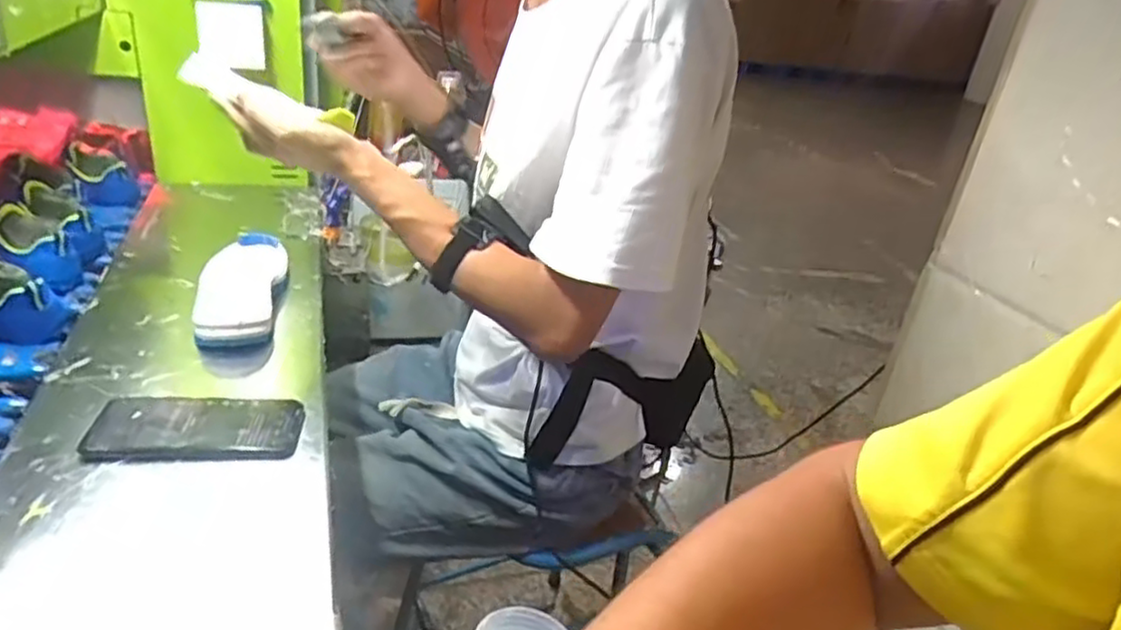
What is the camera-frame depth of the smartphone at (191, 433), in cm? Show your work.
Edge pixels: (86, 430), (302, 429)
True size parallel to the image plane ~ 18.2 cm
Size in pixels = sqrt((302 - 86)**2 + (430 - 429)**2) = 216 px
Focal length ~ 710 px
Distance = focal length * true size / size in pixels = 710 * 18.2 / 216 = 59.8 cm
